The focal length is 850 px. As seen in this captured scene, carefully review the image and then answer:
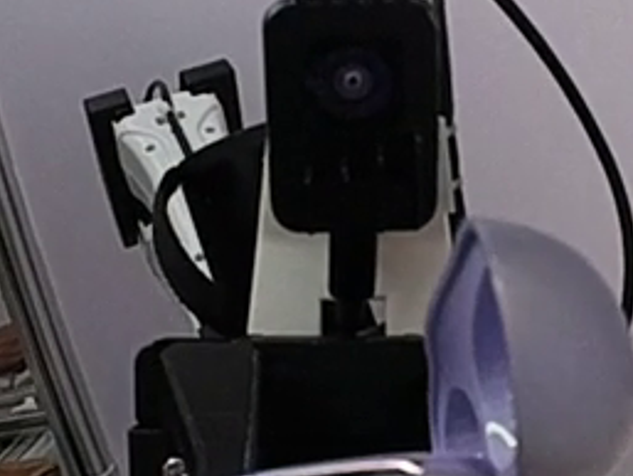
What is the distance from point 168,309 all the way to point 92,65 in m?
0.20

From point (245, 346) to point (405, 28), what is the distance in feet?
0.24

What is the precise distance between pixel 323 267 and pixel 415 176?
0.03 m

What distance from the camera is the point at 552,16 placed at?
0.58m

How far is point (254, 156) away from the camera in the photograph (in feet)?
0.84

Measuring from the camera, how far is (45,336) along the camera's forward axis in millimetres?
684

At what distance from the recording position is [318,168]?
0.581 ft

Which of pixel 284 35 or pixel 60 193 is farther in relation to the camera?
pixel 60 193

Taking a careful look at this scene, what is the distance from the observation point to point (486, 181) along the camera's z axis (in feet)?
2.03

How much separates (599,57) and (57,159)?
1.401ft

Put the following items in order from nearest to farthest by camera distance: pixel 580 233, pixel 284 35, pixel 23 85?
pixel 284 35
pixel 580 233
pixel 23 85

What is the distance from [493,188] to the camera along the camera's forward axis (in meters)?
0.62

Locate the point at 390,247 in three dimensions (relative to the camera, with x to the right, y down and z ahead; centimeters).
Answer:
(1.7, 0.2, 19.3)

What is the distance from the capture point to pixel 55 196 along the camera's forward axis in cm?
67.3

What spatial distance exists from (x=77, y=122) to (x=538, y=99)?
35.6 centimetres

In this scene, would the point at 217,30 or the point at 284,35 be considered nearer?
the point at 284,35

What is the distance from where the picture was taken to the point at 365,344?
180 millimetres

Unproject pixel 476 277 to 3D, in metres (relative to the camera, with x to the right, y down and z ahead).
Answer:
(0.015, 0.004, 0.077)

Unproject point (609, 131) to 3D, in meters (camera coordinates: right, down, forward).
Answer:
(0.214, -0.077, 0.594)

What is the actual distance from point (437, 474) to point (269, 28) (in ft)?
0.41

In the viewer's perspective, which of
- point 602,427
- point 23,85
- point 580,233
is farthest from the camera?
point 23,85

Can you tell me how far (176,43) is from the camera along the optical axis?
628 mm
